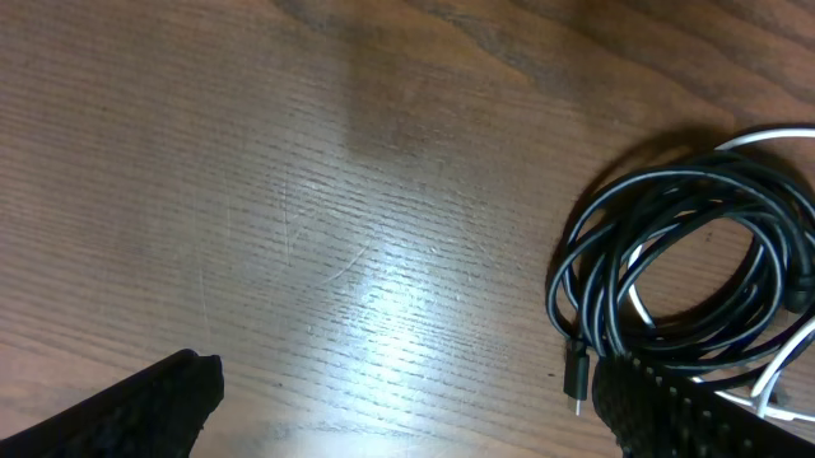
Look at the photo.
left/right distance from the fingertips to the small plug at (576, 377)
7.8 cm right.
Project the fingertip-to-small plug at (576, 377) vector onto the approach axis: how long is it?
Roughly 7.1 cm.
